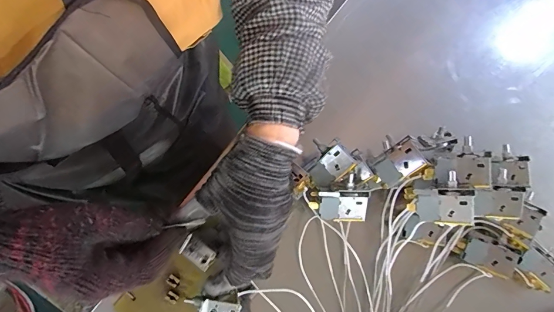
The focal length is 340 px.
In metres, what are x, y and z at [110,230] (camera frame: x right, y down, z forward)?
(-0.138, 0.061, 0.270)

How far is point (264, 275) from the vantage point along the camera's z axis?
31.8cm

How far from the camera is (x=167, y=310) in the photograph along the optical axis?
381 mm

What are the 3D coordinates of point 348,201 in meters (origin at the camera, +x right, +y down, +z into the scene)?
(0.076, 0.049, 0.380)

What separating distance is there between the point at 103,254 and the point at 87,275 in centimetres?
1.9

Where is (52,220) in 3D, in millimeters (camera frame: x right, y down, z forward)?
(-174, 49, 250)

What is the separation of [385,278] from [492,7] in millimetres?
430

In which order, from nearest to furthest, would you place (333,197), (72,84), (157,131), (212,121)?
(72,84)
(333,197)
(157,131)
(212,121)

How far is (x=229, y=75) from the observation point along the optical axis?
24.65 inches

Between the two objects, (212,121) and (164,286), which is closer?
(164,286)

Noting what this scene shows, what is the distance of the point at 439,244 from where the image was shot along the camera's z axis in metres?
0.43

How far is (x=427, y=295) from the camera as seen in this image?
436mm

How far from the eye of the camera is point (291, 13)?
298 millimetres

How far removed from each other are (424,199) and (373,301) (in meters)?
0.14

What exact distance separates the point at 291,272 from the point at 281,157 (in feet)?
0.57

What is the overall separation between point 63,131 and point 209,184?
0.412 feet

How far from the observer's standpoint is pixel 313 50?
31.3 cm

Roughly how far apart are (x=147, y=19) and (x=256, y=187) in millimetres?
158

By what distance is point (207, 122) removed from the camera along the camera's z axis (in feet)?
1.66

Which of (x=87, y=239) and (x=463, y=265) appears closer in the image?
(x=87, y=239)

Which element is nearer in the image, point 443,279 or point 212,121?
point 443,279

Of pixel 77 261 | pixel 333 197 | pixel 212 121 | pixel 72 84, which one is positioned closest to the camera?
pixel 72 84

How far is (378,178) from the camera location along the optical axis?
403 millimetres
